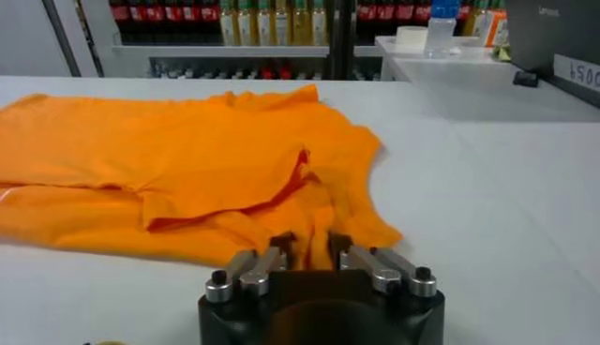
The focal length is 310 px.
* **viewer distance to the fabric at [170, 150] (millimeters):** 359
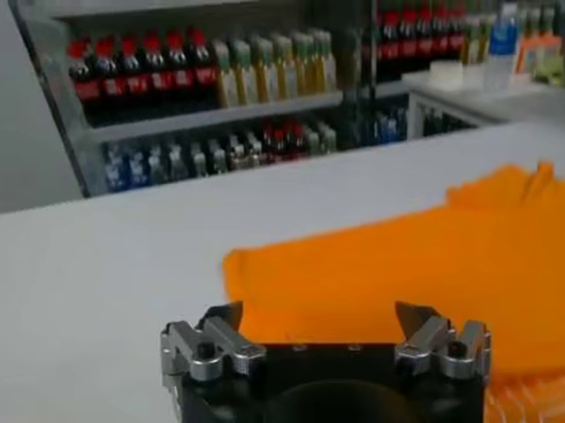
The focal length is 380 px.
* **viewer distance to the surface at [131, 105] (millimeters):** 1228
